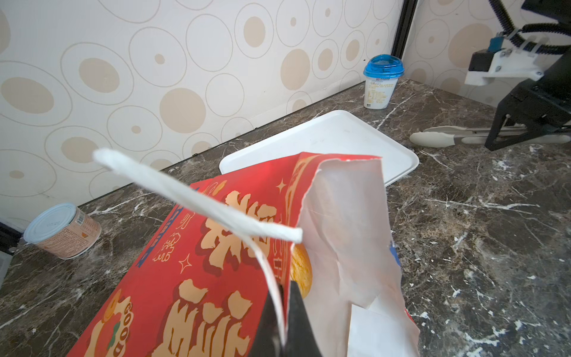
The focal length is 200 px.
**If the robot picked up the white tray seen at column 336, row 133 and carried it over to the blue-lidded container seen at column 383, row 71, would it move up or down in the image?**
up

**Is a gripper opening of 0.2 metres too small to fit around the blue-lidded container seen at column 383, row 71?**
No

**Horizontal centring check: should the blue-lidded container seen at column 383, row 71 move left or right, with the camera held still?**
left

